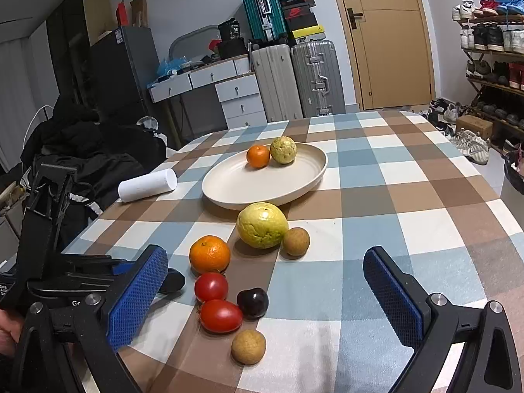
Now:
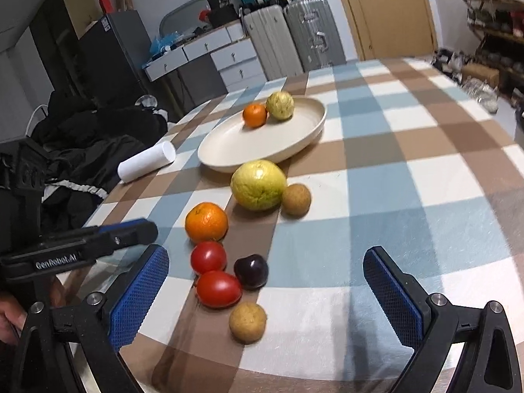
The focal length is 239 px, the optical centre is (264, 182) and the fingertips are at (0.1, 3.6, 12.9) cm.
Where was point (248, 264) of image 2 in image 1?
[250, 296]
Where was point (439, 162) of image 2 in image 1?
[426, 215]
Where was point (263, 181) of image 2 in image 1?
[269, 223]
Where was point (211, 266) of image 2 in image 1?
[215, 295]
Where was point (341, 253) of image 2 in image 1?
[334, 292]
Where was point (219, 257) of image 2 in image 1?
[222, 287]
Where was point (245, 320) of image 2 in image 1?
[249, 344]
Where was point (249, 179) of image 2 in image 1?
[255, 220]
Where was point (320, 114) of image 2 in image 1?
[321, 163]
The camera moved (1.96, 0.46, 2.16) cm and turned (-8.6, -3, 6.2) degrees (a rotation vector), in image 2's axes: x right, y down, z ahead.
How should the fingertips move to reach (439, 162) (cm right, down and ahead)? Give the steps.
Match in image 1: (426, 215)
Lens distortion: too large to triangulate
Depth by eye ≈ 19.9 cm
Right of the camera ≈ 18.2 cm
Down from the camera ≈ -2.0 cm
From the fingertips = (right, down, depth) − fingertips = (18.2, -2.0, 19.9) − (0.1, 3.6, 12.9) = (18.1, -5.6, 7.0) cm
Would closing now pinch that exact spot? no
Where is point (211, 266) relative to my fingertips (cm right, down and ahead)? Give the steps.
Match in image 1: (215, 295)
Lens distortion: large, but it has little effect on this depth
Without the rotation = (215, 295) rotated by (8.6, 3, -6.2) degrees = (240, 257)
Parallax in x = 240 − 211 = 29 px
Pixels from centre = 240 − 264 = -24 px
Depth = (focal length × move right − pixels from centre × move ahead) / parallax = (239 × 1.96 − (-24) × 2.16) / 29 = (468.44 − (-51.84)) / 29 = 520.28 / 29 = 17.9 cm
Right of the camera ≈ -4.3 cm
Down from the camera ≈ 6.7 cm
From the fingertips = (right, down, depth) − fingertips = (-4.3, 6.7, 17.9) − (0.1, 3.6, 12.9) = (-4.4, 3.1, 5.0) cm
Would closing now pinch that exact spot? no
